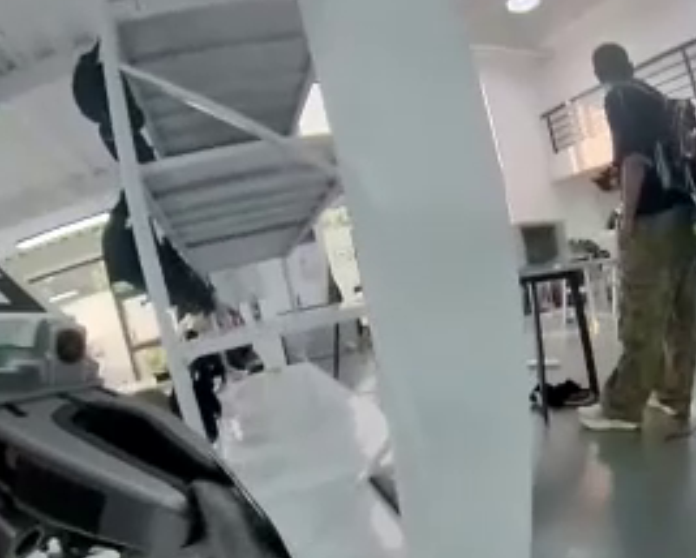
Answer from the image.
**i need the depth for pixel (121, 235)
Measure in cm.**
Around 79.2 centimetres.

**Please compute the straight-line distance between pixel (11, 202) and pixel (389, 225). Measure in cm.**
Around 429.3 centimetres.

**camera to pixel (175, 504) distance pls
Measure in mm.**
Around 109 millimetres.

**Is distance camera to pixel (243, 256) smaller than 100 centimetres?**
No.

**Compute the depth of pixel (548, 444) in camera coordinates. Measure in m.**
Around 1.502 metres.

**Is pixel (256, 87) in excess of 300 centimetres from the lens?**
No.

